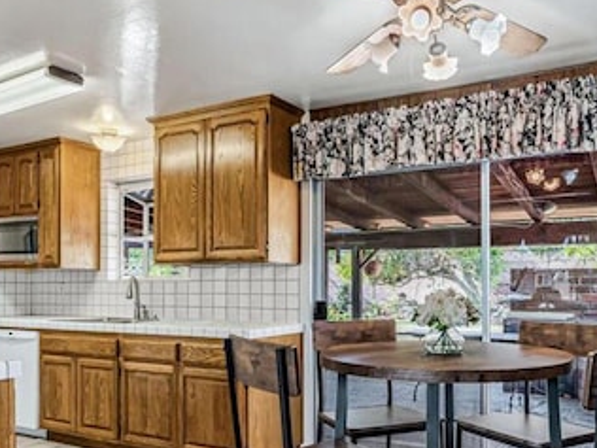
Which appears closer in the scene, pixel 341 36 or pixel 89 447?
pixel 341 36

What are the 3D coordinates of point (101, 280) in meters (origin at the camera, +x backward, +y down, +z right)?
(-4.97, 0.50, -1.65)

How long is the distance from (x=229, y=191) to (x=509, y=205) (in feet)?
5.83

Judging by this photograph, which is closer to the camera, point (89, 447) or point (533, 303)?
point (533, 303)

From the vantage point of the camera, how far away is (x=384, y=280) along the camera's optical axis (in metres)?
3.81

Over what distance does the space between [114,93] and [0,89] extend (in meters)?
0.62

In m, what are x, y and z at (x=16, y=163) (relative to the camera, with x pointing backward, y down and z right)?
(-5.12, -0.48, -2.35)

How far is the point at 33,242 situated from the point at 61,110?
4.16 ft

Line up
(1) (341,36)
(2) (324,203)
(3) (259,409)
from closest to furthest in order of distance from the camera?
1. (1) (341,36)
2. (3) (259,409)
3. (2) (324,203)

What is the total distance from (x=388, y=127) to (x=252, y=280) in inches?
58.0

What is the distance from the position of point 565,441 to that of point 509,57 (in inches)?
78.0

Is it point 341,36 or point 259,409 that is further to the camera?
point 259,409

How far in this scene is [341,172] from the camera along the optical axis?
146 inches

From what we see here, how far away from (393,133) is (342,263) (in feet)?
3.21

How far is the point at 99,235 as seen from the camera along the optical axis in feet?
16.4

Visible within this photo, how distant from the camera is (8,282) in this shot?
17.7ft

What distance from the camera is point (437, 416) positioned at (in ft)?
5.48

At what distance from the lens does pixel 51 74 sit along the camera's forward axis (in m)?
3.32

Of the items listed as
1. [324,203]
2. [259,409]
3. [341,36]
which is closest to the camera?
[341,36]

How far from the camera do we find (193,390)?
11.8ft

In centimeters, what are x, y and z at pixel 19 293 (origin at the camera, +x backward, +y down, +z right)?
(-540, 66, -251)

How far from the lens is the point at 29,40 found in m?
3.07

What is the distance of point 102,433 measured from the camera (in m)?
3.97
